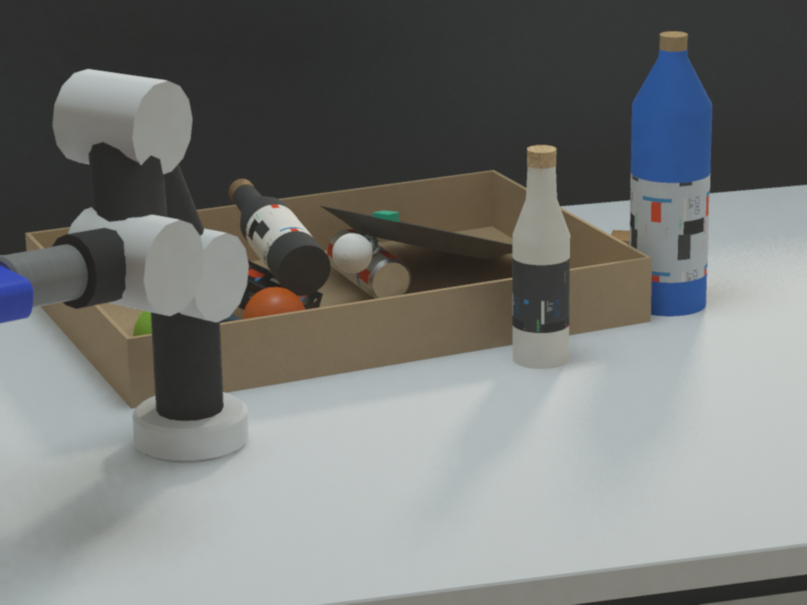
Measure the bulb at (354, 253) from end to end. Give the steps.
Real size ~ 4.6 cm
Opposite edges: (332, 251), (374, 256)
Apparent size = sqrt((374 - 332)**2 + (256 - 251)**2) = 42 px
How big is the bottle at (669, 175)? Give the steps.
Real size ~ 31.7 cm
Opposite edges: (666, 316), (674, 32)
Apparent size = sqrt((674 - 666)**2 + (316 - 32)**2) = 284 px
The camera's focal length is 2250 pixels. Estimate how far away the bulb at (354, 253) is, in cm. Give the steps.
Distance from the camera = focal length * real size / apparent size = 2250 * 4.6 / 42 = 246.4 cm
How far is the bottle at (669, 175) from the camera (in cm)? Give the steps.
Distance from the camera = focal length * real size / apparent size = 2250 * 31.7 / 284 = 251.1 cm
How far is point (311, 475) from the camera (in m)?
2.11
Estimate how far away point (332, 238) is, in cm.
265.4
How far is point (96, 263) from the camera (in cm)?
191.3
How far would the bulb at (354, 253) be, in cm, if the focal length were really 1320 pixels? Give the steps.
Distance from the camera = focal length * real size / apparent size = 1320 * 4.6 / 42 = 144.6 cm
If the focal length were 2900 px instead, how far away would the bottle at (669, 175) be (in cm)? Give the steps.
Distance from the camera = focal length * real size / apparent size = 2900 * 31.7 / 284 = 323.7 cm
